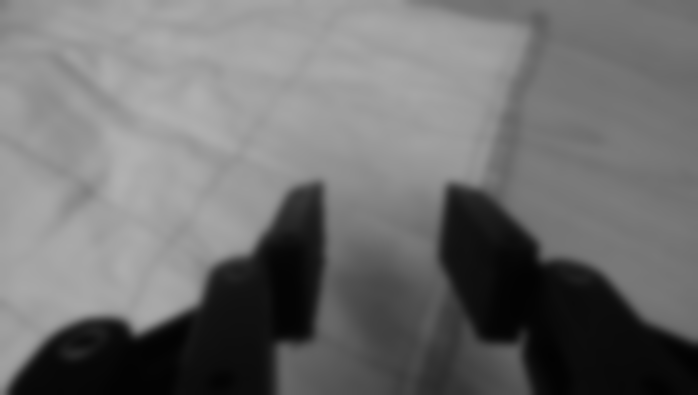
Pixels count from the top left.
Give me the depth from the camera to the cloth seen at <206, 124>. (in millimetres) 155 millimeters.
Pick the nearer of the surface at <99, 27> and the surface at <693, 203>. The surface at <693, 203>.
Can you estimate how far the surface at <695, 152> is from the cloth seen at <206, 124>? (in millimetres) 204 millimeters.
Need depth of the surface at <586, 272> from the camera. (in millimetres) 66 millimeters.
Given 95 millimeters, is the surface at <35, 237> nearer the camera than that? No.
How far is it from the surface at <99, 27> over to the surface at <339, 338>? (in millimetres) 204 millimeters.
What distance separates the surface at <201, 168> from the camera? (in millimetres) 143 millimeters.
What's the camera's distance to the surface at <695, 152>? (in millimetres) 146 millimeters.
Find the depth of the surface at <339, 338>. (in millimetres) 111 millimeters.
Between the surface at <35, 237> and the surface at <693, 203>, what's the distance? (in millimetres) 244 millimeters.
